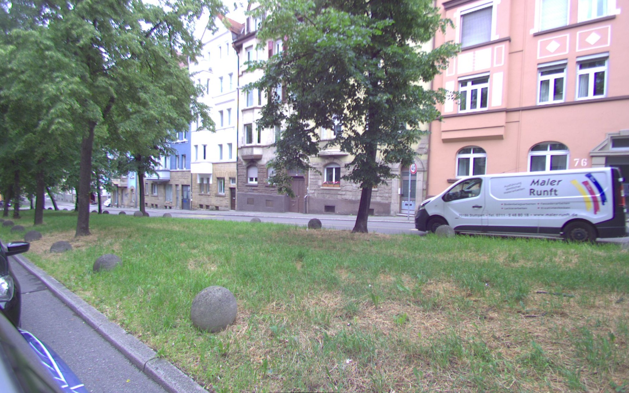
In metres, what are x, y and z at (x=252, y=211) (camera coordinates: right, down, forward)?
(-4.97, 1.35, 28.45)

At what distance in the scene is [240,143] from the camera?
29736mm

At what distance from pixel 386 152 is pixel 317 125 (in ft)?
7.37

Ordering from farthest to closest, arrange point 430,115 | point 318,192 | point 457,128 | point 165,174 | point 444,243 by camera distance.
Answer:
point 165,174 → point 318,192 → point 457,128 → point 430,115 → point 444,243

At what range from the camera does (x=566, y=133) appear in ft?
45.8

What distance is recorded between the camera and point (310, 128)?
27.1 ft

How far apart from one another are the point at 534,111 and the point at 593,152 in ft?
9.21

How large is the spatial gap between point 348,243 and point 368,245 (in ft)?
1.44

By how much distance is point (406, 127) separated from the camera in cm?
725

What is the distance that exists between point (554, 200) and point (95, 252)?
11.4m

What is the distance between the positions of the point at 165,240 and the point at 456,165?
14397 millimetres

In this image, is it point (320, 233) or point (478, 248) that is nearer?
point (478, 248)

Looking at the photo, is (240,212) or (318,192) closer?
(318,192)

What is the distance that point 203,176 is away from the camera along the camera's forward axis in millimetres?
34198

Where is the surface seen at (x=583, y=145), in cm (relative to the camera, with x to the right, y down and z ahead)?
(1139, -203, 1358)

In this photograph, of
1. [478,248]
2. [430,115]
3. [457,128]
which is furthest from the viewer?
[457,128]

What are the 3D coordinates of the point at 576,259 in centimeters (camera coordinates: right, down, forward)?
(408, 95, 500)

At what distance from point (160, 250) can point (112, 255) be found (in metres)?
1.17

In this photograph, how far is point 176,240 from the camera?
8.70m

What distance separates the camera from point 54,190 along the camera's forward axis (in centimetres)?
3379

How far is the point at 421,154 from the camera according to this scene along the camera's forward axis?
7.05m

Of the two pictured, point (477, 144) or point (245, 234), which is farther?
point (477, 144)

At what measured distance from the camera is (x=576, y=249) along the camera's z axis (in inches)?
237
